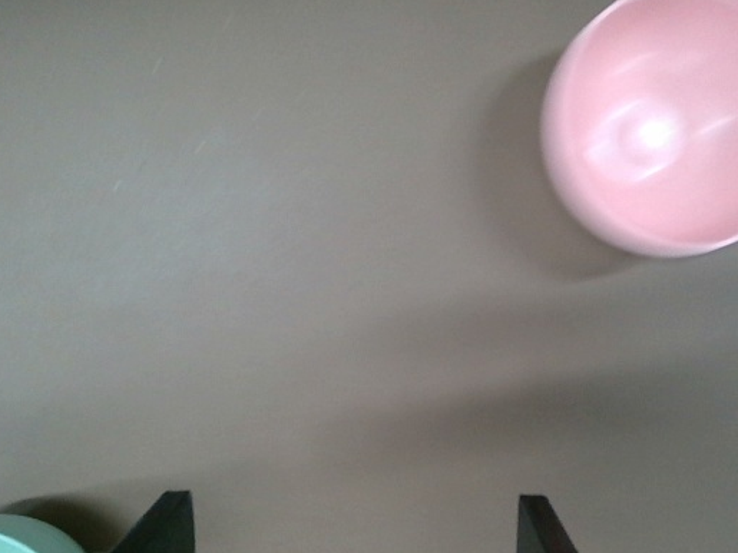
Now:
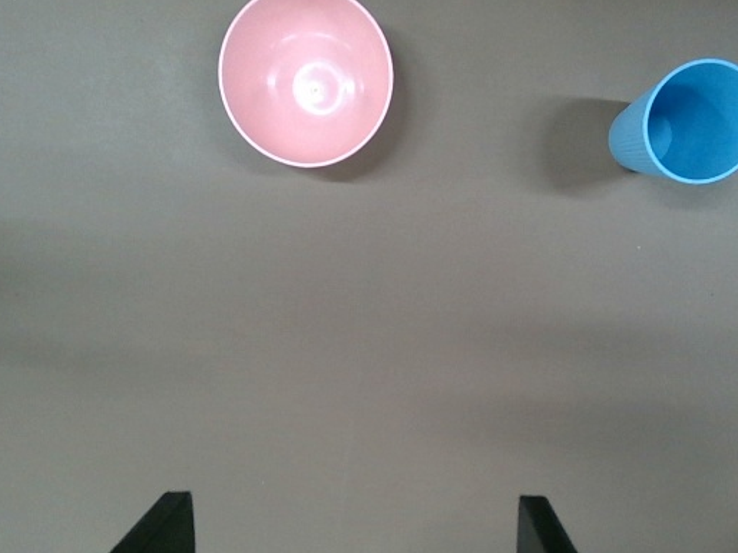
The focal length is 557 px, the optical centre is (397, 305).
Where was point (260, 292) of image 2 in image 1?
[624, 441]
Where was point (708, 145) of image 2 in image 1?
out of view
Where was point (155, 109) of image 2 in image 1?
[420, 233]
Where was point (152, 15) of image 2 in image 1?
[388, 109]
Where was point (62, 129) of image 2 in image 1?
[297, 299]
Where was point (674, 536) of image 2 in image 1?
out of view
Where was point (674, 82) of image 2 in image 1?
out of view
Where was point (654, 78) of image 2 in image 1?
out of view
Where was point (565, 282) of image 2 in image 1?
out of view
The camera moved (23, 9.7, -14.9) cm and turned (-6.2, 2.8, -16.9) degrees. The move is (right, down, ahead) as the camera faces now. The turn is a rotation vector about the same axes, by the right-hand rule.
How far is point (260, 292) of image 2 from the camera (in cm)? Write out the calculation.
Match in image 1: (624, 441)
Lens distortion: small
Corrected for the turn = (624, 441) rotated by (6.2, -2.8, 16.9) degrees = (550, 431)
Parallax in x = 550 - 260 = 290 px
Pixels from centre = 550 - 397 = 153 px
Depth = (focal length · move right - pixels from centre · move ahead) / parallax = (557 · 23 - 153 · (-14.9)) / 290 = (12811 - (-2279.7)) / 290 = 15090.7 / 290 = 52.0 cm
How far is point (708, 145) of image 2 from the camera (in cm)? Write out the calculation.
Match in image 1: out of view, so can't triangulate
Depth ≈ 43.0 cm
